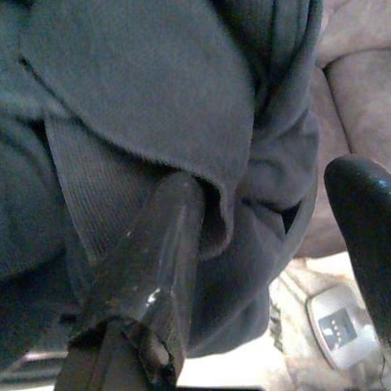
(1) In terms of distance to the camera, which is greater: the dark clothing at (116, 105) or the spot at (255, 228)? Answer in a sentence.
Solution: Of the two, the dark clothing at (116, 105) and the spot at (255, 228), the farther is the spot at (255, 228).
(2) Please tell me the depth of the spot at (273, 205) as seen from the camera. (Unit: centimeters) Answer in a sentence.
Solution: The distance from the camera to the spot at (273, 205) is 13.3 centimeters.
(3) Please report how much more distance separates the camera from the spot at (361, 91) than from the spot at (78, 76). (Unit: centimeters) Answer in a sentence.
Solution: The additional distance from the camera to the spot at (361, 91), beyond the spot at (78, 76), is 77.3 centimeters.
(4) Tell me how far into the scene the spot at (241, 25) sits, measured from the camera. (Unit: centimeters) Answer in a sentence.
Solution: The distance between the lens and the spot at (241, 25) is 10.4 centimeters.
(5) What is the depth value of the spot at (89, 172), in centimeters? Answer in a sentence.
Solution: The camera sees the spot at (89, 172) at a depth of 9.9 centimeters.
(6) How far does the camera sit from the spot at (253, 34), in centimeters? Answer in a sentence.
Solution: The camera sees the spot at (253, 34) at a depth of 10.4 centimeters.
